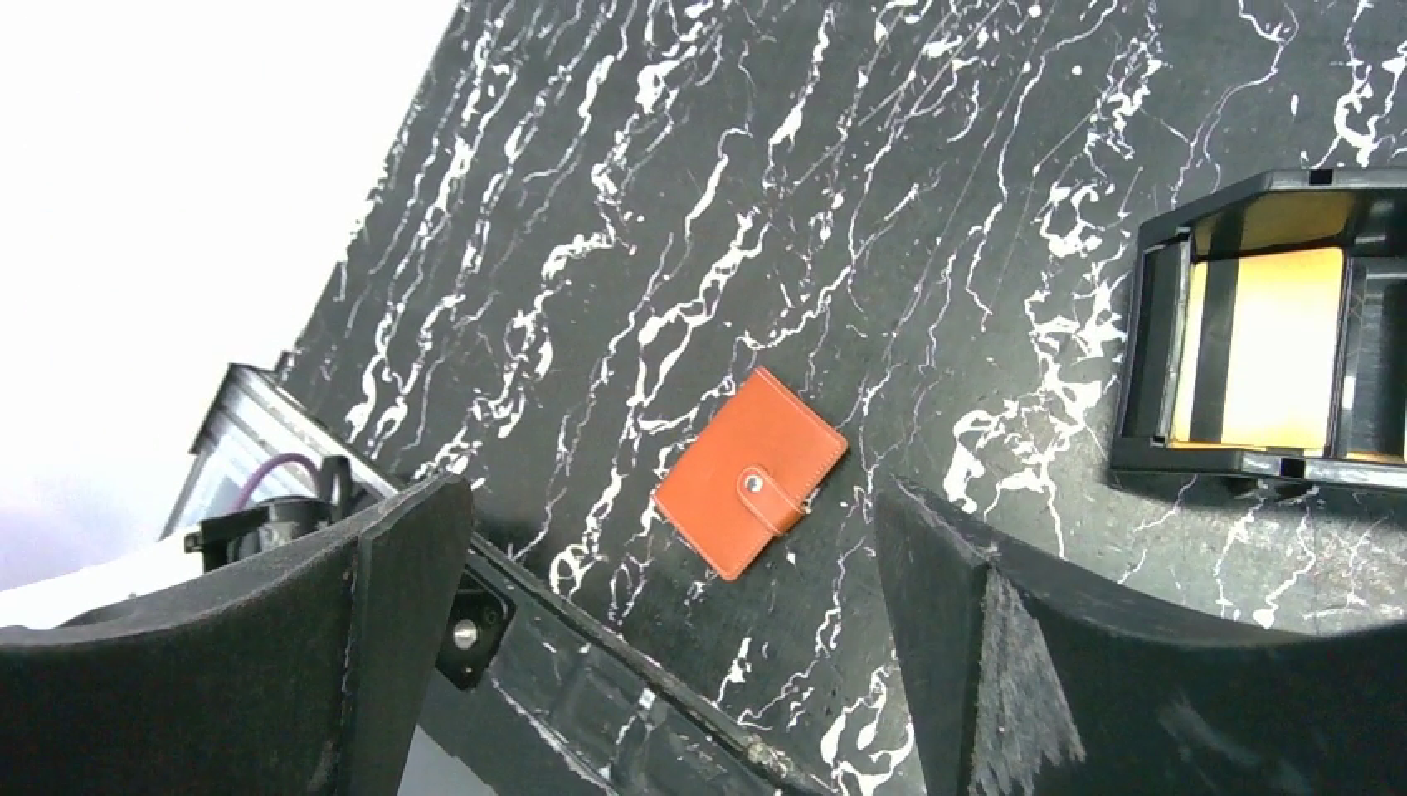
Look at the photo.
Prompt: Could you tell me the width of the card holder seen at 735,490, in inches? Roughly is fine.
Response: 4

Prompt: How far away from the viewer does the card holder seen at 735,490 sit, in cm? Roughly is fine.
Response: 41

